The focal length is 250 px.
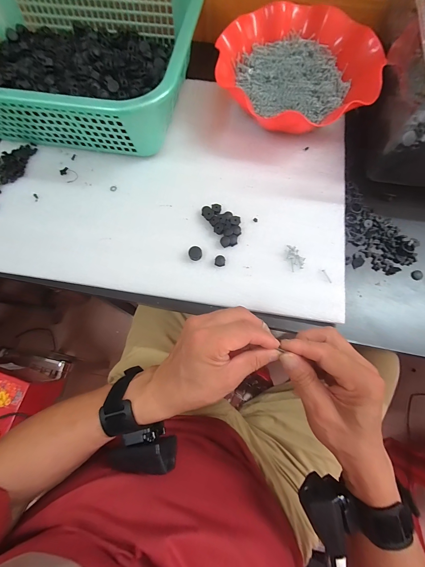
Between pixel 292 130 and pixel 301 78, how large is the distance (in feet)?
0.363

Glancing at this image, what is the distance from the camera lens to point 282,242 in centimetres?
33.1

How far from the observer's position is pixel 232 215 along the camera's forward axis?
0.336 meters

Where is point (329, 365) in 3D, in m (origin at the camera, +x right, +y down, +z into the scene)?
(0.104, 0.073, 0.222)

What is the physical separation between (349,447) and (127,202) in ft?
1.235

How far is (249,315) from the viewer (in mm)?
247

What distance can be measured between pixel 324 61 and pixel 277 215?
0.885ft

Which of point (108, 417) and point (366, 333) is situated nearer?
point (108, 417)

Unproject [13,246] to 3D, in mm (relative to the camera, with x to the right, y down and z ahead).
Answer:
(-267, -50, 336)

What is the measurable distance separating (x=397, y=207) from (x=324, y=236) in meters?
0.125

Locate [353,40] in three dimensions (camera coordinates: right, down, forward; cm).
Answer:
(20.9, -35.8, 37.0)

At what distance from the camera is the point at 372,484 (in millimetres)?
218

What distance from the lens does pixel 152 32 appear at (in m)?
0.429

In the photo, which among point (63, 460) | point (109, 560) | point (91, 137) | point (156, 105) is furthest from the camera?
point (91, 137)

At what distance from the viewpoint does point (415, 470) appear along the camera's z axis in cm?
81.8

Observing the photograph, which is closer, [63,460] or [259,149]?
[63,460]

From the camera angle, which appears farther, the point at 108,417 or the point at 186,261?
the point at 186,261

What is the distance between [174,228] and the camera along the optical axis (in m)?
0.341

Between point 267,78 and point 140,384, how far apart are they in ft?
1.522

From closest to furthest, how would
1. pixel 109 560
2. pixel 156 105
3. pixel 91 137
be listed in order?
pixel 109 560 < pixel 156 105 < pixel 91 137

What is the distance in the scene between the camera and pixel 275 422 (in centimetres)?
43.9

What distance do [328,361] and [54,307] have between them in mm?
1043

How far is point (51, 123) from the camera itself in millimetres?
326
